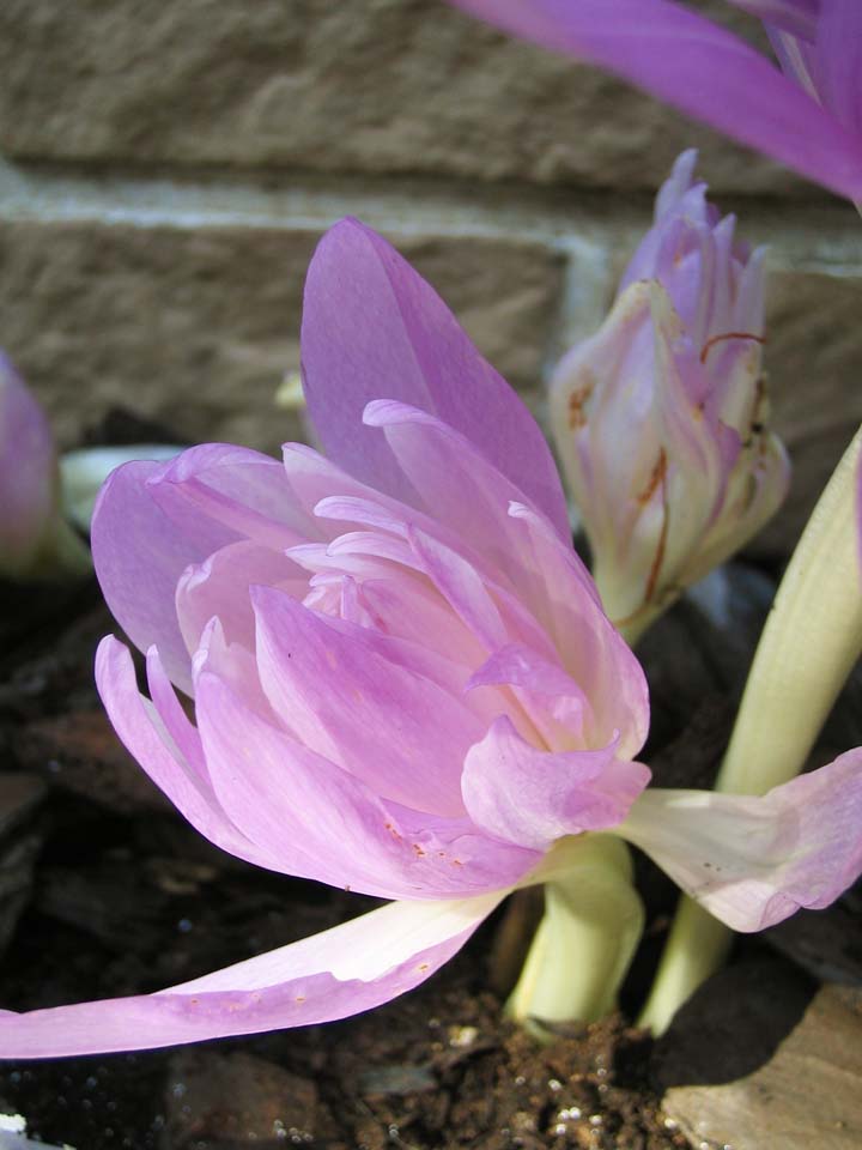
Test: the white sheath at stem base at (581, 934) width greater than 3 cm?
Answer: No
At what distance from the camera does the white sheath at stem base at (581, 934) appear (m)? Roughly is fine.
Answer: 0.26 m or so.
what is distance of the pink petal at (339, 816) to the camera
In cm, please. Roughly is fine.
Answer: It's about 21 cm away.
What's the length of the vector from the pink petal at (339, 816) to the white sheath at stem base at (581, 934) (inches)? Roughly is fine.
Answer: I'd say 2 in.
